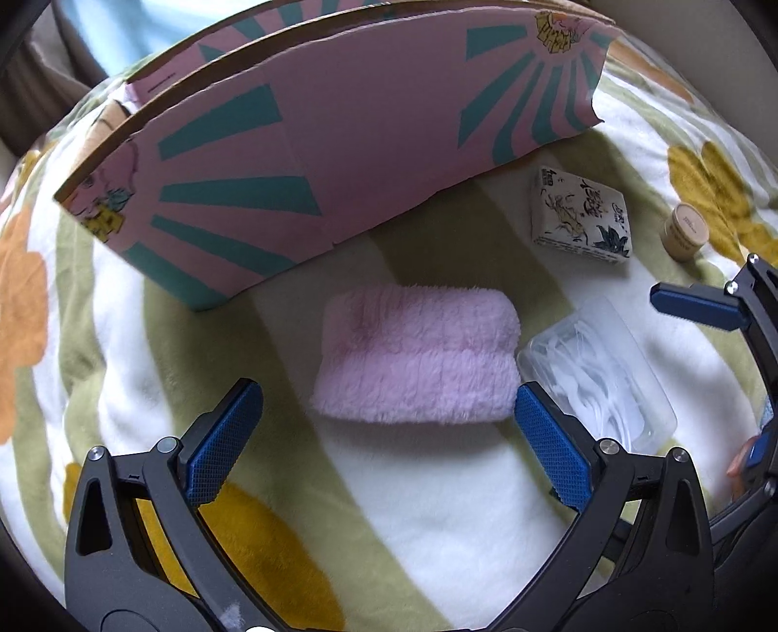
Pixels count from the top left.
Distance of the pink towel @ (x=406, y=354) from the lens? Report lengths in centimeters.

10.3

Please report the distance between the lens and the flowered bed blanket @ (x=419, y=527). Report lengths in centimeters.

10.3

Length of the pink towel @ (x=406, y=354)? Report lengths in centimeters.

7.1

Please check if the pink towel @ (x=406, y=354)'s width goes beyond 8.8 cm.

no

